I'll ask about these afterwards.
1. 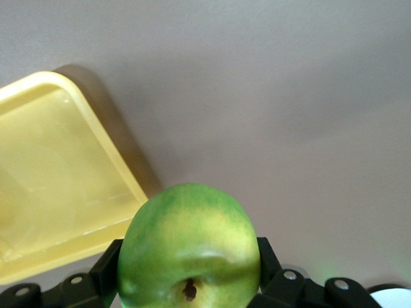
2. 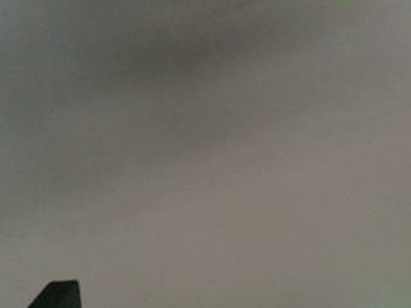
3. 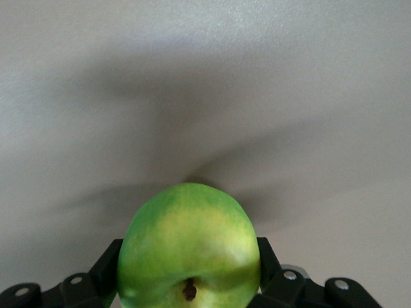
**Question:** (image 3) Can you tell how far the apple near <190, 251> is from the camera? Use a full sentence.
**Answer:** The depth of the apple near <190, 251> is 4.4in.

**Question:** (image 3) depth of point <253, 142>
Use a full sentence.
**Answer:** Relative to the camera, point <253, 142> sits at a depth of 6.8in.

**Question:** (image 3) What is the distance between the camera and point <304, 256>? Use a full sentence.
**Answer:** Along the camera's viewing axis, point <304, 256> is 8.5in out.

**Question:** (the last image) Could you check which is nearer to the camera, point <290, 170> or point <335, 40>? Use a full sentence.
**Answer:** Between point <290, 170> and point <335, 40>, the one closer to the camera is point <335, 40>.

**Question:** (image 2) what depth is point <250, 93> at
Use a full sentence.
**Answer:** Point <250, 93> lies at roughly 15.9in from the camera.

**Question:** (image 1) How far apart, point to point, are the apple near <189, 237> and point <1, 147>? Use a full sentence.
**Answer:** The 3D distance between the apple near <189, 237> and point <1, 147> comes to 14.0in.

